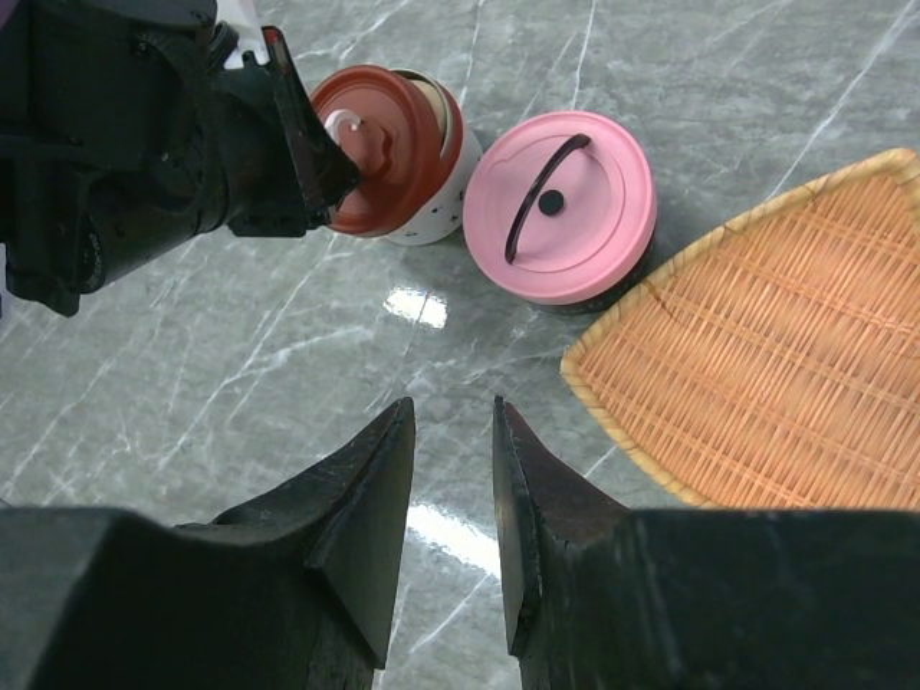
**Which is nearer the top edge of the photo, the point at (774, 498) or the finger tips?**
the finger tips

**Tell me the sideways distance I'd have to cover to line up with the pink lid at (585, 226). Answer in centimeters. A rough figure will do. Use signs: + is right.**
7

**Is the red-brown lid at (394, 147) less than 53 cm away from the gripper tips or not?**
yes

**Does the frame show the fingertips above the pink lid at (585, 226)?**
no

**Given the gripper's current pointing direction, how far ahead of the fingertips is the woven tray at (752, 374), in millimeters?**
135

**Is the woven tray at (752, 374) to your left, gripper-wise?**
no

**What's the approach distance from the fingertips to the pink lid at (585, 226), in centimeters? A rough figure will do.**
19

